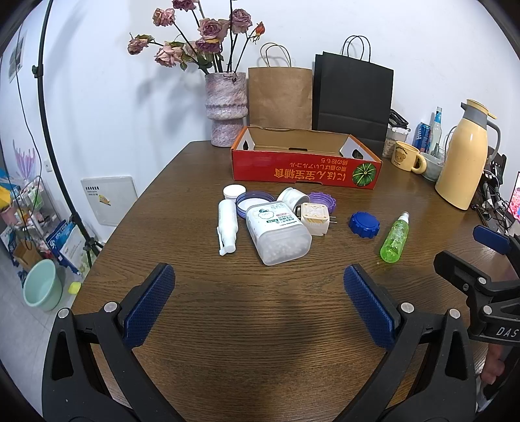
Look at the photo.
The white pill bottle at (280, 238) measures 6.3cm across.
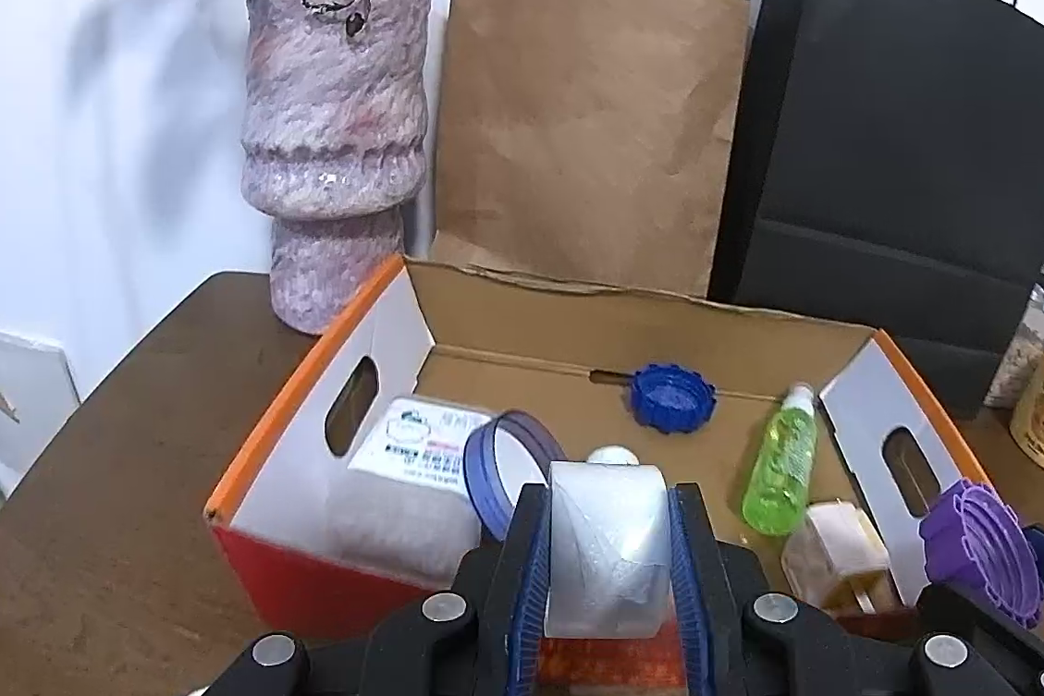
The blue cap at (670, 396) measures 5.3cm across.
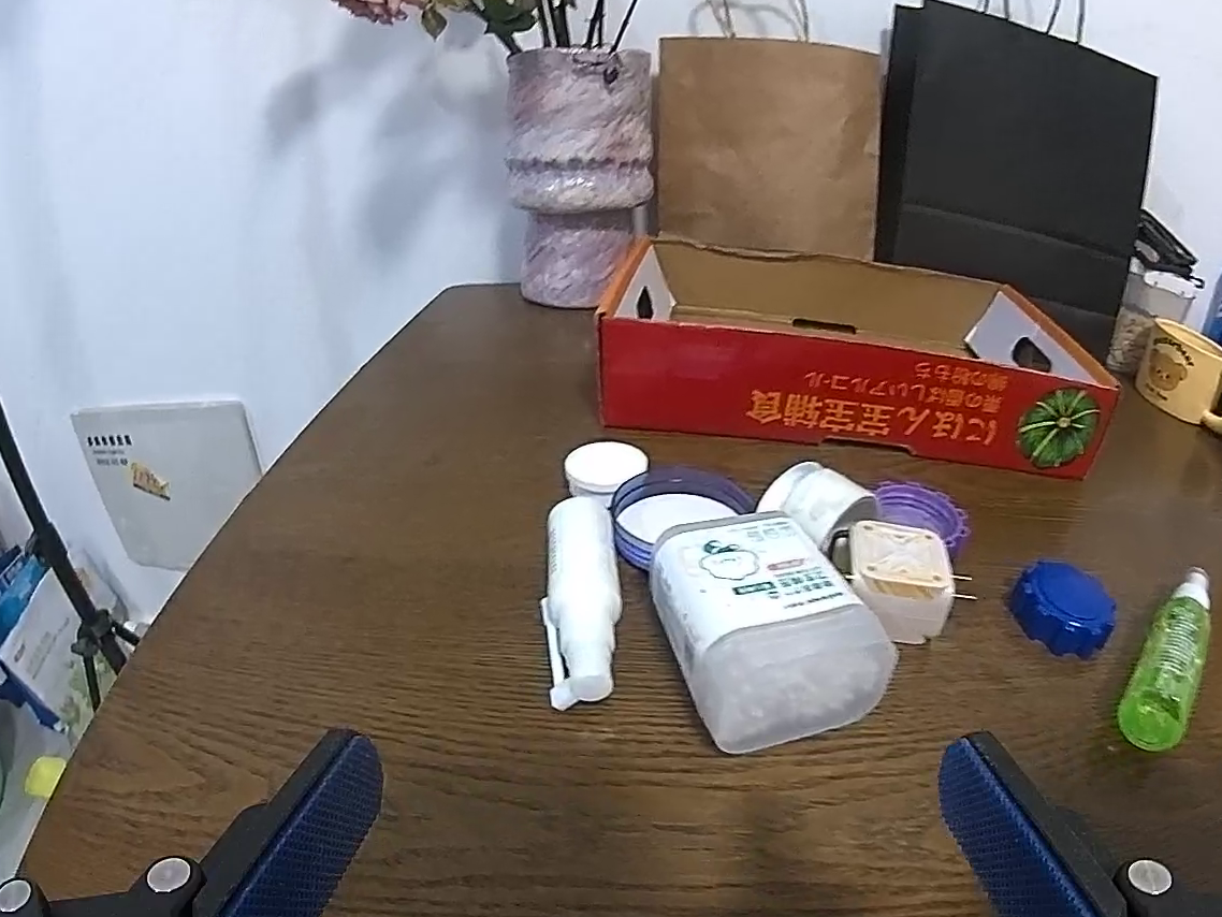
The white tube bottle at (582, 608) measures 3.0cm across.
